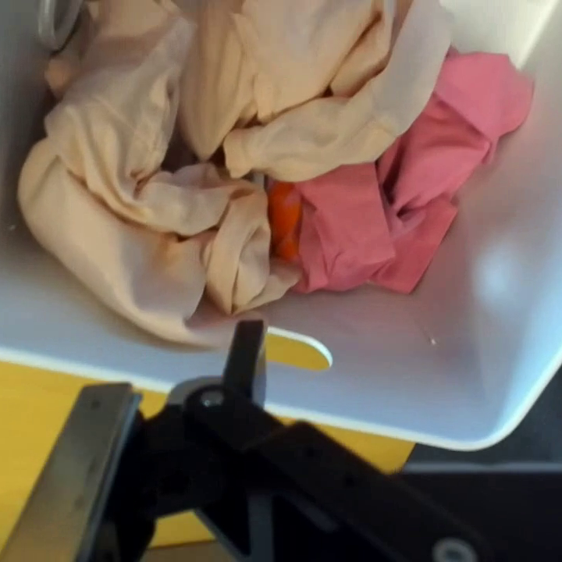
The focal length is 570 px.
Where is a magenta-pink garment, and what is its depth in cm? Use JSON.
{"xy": [353, 225], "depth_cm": 34.1}
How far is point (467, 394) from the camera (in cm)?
32.6
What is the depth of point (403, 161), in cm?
34.3
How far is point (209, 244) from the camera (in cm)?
30.7
